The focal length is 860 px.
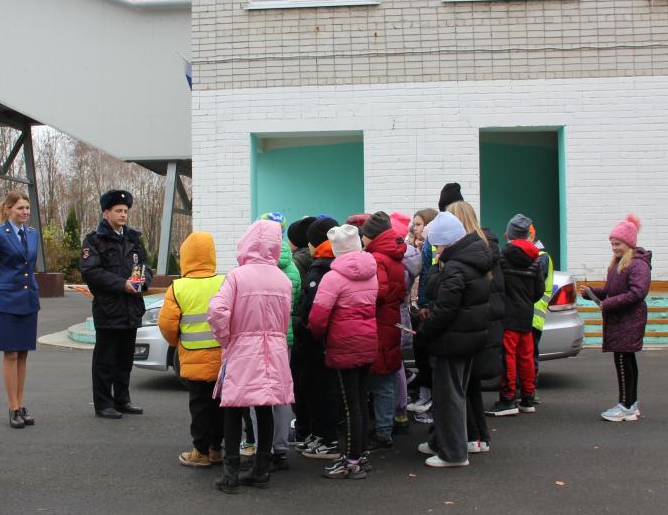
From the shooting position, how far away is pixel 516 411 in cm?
765

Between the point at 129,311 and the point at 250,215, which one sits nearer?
the point at 129,311

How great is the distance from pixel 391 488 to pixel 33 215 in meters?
21.0

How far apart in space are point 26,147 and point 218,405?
19.7 m

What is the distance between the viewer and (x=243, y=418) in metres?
6.13

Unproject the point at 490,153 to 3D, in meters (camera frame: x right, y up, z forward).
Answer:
(2.99, 1.99, 16.38)

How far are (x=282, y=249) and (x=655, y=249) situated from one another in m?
9.15

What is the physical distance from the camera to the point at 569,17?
44.3 feet

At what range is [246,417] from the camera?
5976 mm

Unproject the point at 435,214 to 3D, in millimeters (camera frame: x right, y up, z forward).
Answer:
(918, 389, 7768)

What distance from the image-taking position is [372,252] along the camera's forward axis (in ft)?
20.2

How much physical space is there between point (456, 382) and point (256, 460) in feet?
4.72

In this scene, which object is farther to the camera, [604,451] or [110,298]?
[110,298]

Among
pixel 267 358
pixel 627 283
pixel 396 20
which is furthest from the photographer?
pixel 396 20

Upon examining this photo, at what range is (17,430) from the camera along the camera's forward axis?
710cm

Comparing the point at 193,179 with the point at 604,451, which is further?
the point at 193,179

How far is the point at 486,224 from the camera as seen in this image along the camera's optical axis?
1655 centimetres

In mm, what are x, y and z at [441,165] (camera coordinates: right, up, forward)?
(1712, 1465, 13657)

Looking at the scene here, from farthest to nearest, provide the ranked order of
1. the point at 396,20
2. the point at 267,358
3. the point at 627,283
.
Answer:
the point at 396,20 > the point at 627,283 > the point at 267,358

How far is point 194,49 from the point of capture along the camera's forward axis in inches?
552

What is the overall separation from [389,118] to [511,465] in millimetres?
8599

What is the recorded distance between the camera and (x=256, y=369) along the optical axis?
5305 millimetres

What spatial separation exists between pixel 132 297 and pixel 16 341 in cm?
104
